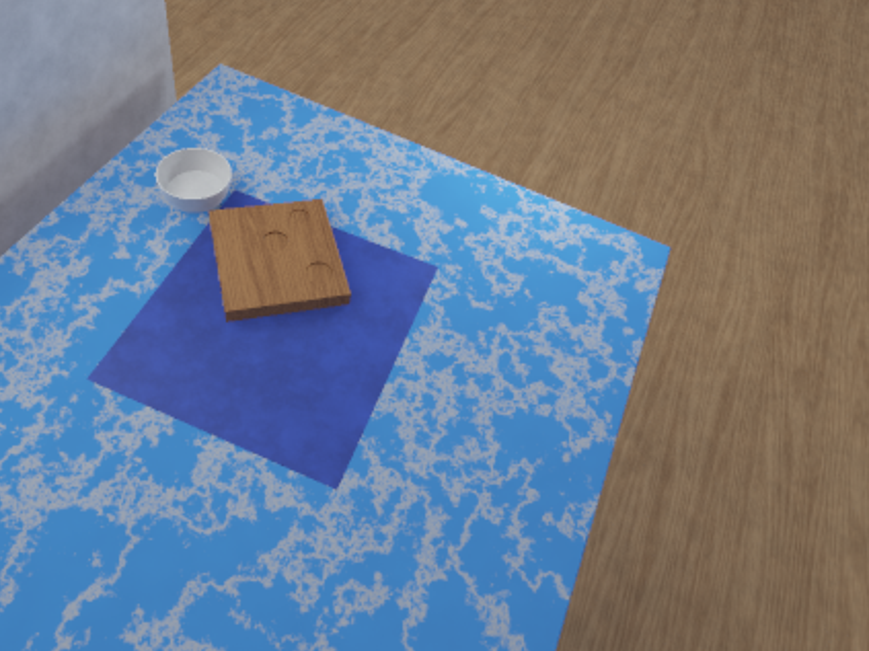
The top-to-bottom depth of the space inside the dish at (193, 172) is 43 mm.
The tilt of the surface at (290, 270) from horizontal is 0°.
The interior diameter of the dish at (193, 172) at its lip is 123 mm.
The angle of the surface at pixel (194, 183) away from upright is 90°.
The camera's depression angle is 54°.
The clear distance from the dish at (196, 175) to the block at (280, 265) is 15 mm.
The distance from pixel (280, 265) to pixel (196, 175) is 272 mm.
